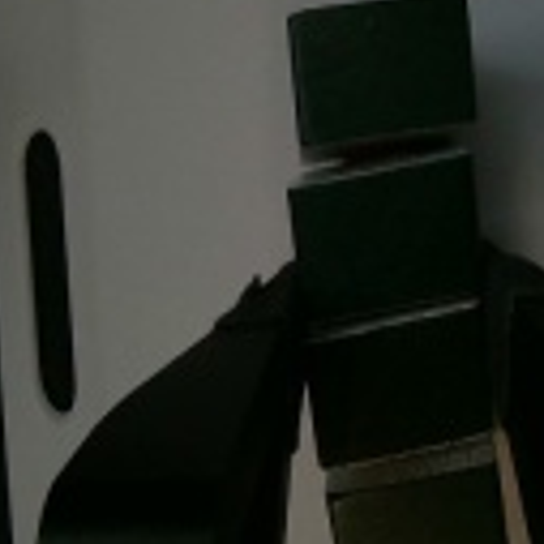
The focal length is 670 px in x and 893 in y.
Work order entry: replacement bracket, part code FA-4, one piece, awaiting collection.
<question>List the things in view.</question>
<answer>Dark green blocky pieces, black gripper parts, pale panel, black slot-like mark</answer>
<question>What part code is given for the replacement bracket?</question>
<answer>FA-4</answer>
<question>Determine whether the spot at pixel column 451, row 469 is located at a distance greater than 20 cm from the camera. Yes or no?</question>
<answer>No.</answer>
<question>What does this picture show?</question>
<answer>It is a dim close-up of dark green, block-like pieces lined up in a column between dark gripper parts, with a pale panel behind.</answer>
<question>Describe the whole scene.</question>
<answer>The photo is dark and somewhat blurry. A column of dark, squarish pieces, some of them green, runs down the right side, with black gripper parts on either side of it. Behind them is a pale surface with a long, rounded black slot or mark on the left.</answer>
